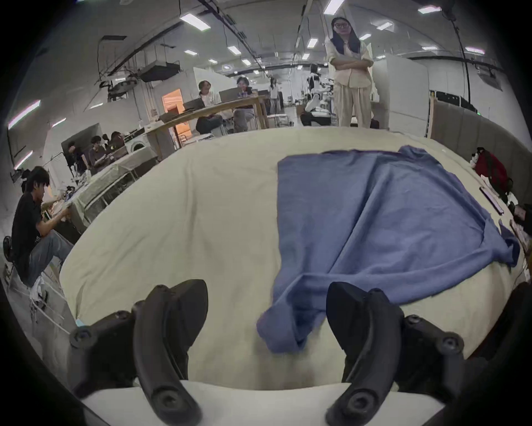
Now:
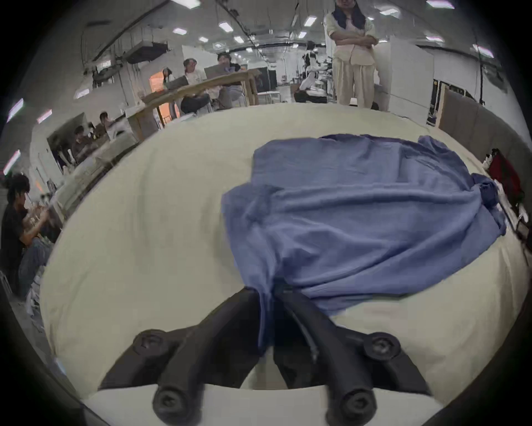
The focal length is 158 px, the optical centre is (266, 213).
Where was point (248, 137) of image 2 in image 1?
[271, 152]
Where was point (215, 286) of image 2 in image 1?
[267, 220]
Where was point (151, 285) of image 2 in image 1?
[220, 228]
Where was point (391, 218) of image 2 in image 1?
[362, 190]
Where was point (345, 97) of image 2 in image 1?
[346, 117]
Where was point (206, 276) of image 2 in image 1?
[260, 218]
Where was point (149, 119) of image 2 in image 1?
[166, 136]
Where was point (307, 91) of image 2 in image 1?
[313, 112]
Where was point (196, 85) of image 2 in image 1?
[212, 107]
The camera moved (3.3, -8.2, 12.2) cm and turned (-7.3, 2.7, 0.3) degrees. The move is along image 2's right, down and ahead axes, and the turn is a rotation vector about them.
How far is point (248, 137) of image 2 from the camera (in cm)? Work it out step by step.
In image 1: (271, 152)
Lens distortion: too large to triangulate
Depth by eye ≈ 34.9 cm
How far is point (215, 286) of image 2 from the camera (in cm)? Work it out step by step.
In image 1: (267, 220)
Lens distortion: too large to triangulate
Depth by eye ≈ 12.2 cm
